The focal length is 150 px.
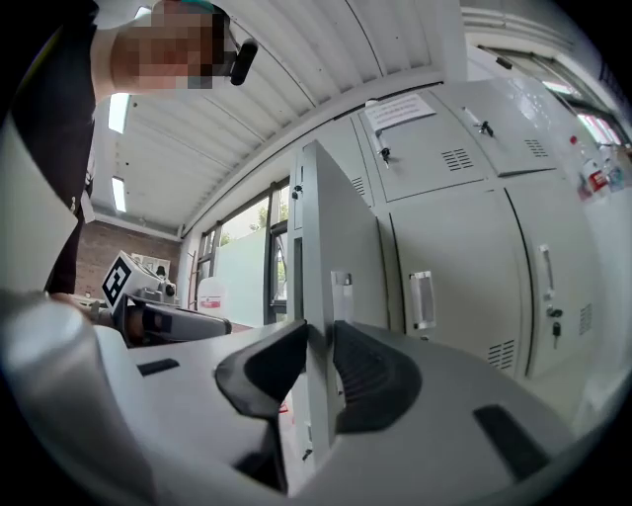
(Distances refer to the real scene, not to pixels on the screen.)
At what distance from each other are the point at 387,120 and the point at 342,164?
0.723 ft

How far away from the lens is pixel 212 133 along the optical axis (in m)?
1.262

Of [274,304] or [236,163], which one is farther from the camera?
[236,163]

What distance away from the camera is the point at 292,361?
0.085m

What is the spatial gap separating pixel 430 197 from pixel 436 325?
0.901 ft

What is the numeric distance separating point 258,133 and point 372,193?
5.969ft

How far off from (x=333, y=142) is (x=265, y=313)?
1544 mm

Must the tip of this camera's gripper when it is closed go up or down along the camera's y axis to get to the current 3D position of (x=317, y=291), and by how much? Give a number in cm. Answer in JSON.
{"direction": "up", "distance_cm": 2.3}

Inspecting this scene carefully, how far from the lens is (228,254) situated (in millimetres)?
2361

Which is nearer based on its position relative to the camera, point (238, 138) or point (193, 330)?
point (193, 330)

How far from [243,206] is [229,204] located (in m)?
0.256

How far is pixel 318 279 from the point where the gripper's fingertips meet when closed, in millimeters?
33

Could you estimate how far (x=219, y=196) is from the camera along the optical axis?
2155 millimetres

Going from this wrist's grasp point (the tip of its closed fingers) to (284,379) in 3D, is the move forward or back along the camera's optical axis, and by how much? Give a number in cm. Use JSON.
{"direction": "back", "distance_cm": 3.2}

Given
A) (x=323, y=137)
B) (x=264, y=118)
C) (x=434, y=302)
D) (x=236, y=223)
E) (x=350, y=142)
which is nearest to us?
(x=434, y=302)

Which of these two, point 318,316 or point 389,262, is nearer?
point 318,316

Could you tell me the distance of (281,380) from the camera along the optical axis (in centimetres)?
7.2

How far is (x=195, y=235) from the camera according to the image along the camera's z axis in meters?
3.122

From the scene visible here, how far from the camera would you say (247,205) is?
2.252 meters

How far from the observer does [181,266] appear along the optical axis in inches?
124.41

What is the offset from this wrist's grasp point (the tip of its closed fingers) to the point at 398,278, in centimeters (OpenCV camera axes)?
(17.5, 0.5, 18.7)

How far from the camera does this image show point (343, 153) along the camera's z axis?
0.439 meters

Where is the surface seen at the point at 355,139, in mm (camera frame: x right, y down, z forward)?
(118, -370, 424)

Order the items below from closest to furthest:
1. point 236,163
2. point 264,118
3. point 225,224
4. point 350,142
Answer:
point 350,142
point 264,118
point 236,163
point 225,224

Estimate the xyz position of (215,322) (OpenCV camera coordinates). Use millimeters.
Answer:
(-114, 79, 135)

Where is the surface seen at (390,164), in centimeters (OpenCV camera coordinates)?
(19.1, -23.2, 34.6)

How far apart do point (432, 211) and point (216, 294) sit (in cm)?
157.9
